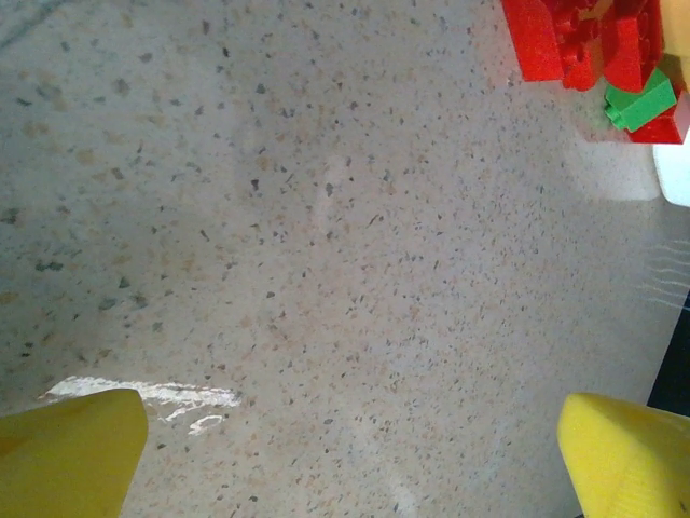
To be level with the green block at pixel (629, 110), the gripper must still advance 20.9 centimetres.
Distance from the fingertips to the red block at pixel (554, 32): 17.5 centimetres.
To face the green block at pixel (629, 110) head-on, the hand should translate 17.2 centimetres right and 3.7 centimetres up.
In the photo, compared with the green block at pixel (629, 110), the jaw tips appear lower.
